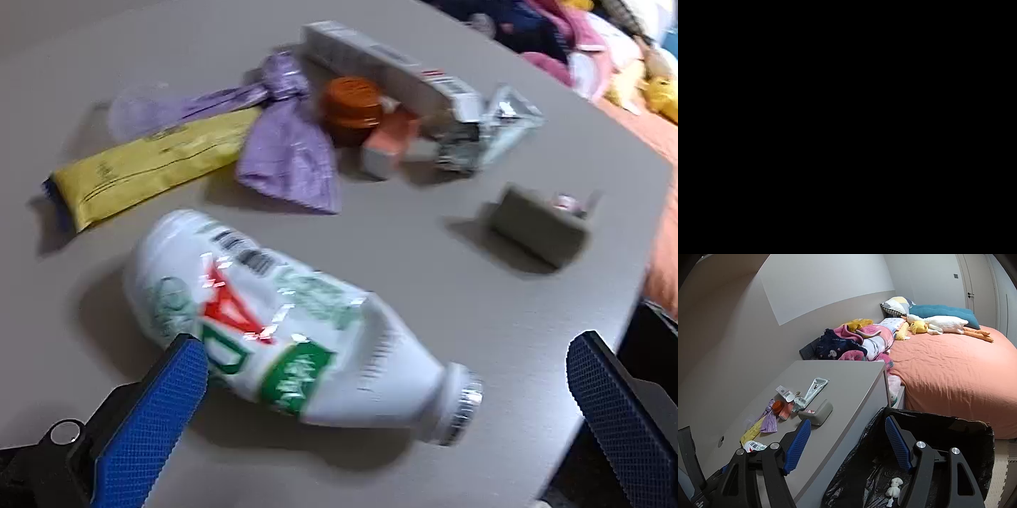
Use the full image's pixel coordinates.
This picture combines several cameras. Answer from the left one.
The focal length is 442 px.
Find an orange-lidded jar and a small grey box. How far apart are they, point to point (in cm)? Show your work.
Orange-lidded jar: pixel (351, 107), depth ~ 26.1 cm
Small grey box: pixel (537, 228), depth ~ 24.5 cm
Offset in the image plane ~ 13.1 cm
Depth offset = 26.1 - 24.5 = 1.6 cm
Straight-line distance = sqrt(offset in the image plane**2 + depth offset**2) = sqrt(13.1**2 + 1.6**2) = 13.2 cm
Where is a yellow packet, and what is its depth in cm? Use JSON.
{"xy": [152, 172], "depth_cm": 20.0}
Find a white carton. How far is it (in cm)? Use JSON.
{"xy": [387, 65], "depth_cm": 28.3}
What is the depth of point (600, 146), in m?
0.374
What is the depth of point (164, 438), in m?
0.080
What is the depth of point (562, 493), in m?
0.425
